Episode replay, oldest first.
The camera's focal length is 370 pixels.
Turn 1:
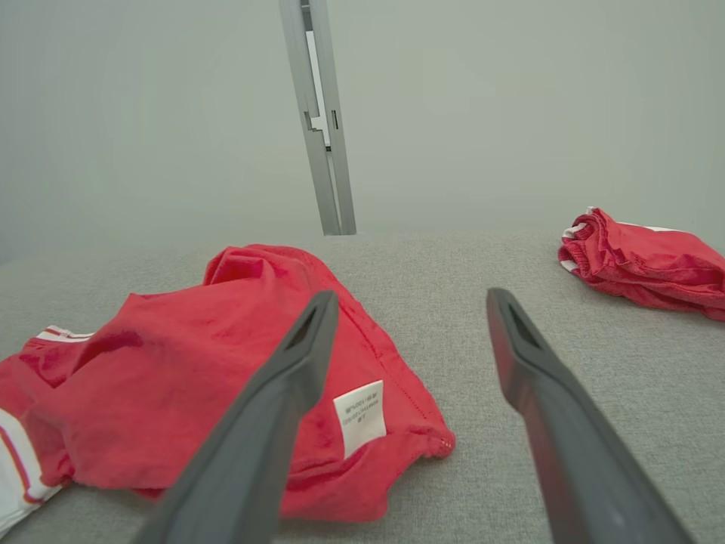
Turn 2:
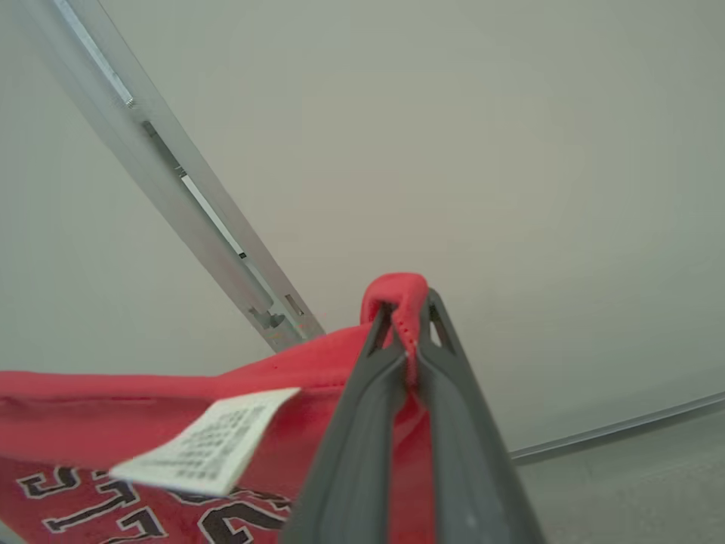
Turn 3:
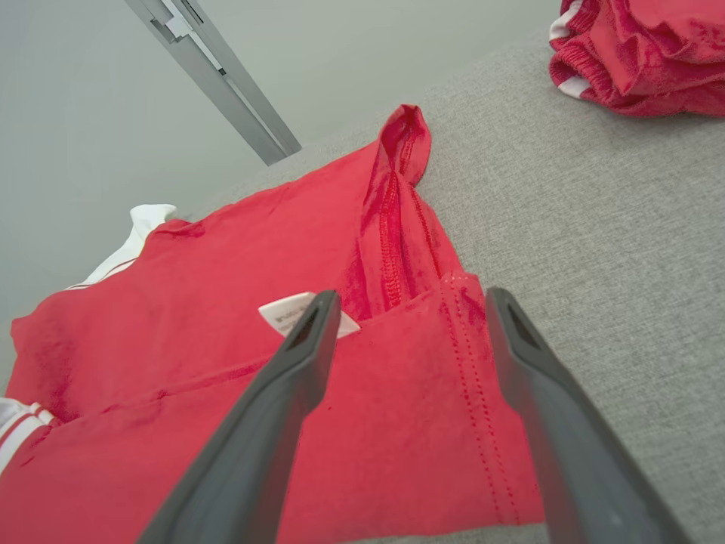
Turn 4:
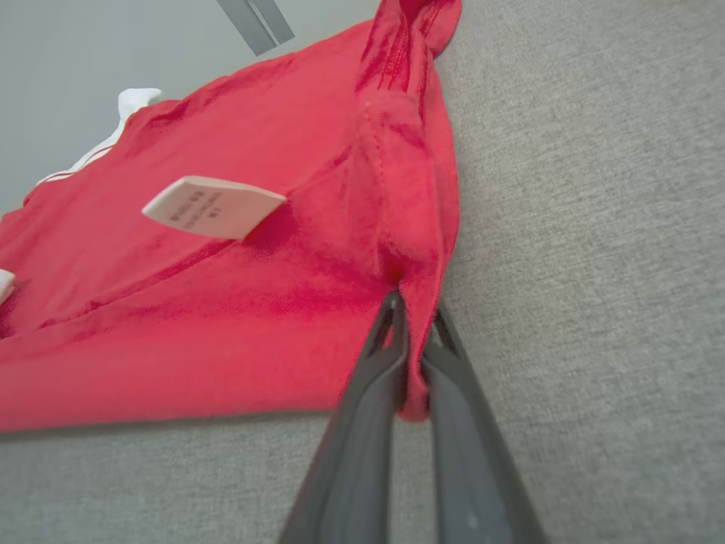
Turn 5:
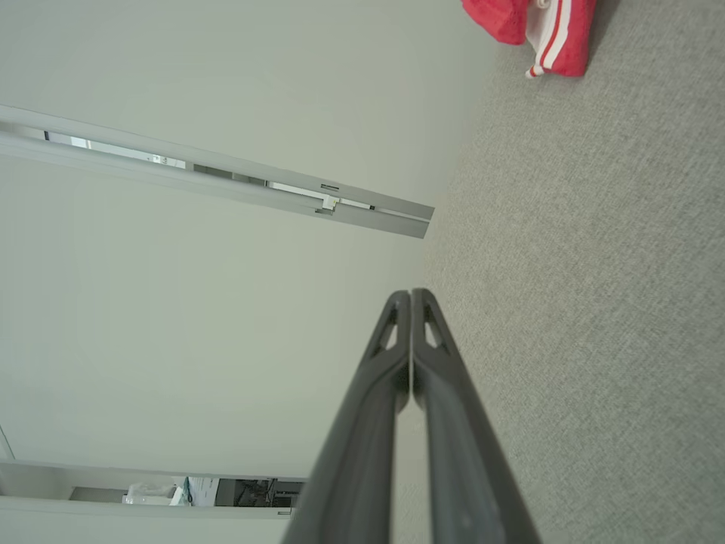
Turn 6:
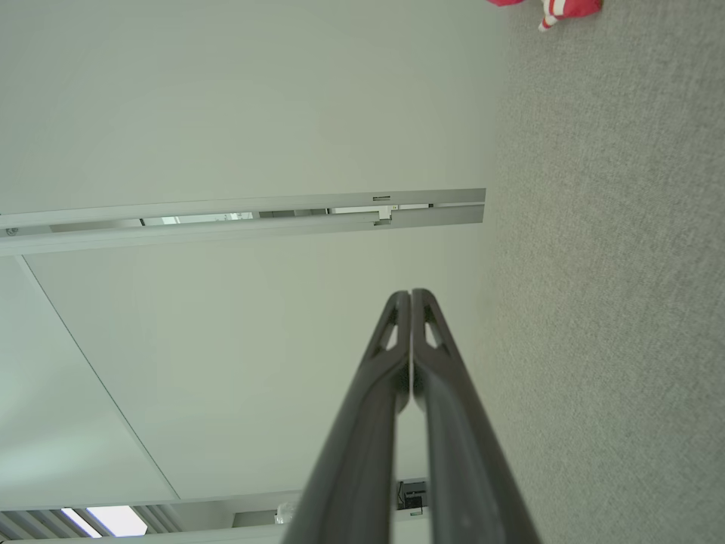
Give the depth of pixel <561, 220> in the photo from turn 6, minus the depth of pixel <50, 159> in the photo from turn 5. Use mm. -473
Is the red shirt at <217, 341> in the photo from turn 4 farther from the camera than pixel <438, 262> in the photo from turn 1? no
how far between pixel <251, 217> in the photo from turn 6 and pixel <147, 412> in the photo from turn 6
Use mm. 690
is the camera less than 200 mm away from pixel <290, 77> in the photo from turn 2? no
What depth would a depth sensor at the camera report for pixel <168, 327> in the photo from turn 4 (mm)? 166
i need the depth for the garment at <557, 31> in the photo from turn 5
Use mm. 208
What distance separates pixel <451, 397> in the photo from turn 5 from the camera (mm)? 70
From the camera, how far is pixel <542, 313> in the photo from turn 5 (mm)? 206
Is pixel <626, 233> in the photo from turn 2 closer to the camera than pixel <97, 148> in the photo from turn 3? yes
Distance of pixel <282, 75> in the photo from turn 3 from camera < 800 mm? yes
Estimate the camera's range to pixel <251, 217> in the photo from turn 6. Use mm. 779
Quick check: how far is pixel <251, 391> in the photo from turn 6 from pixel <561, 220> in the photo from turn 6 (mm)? 977
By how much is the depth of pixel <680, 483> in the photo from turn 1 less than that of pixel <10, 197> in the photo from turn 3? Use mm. 566
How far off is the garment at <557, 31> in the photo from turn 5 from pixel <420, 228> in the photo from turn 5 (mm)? 602
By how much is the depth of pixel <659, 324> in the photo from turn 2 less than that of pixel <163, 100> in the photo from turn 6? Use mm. 207
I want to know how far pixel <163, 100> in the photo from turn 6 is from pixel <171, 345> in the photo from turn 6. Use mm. 563
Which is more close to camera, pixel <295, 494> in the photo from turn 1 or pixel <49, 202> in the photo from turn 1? pixel <295, 494> in the photo from turn 1
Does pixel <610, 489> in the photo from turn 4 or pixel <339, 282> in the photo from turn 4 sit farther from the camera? pixel <339, 282> in the photo from turn 4
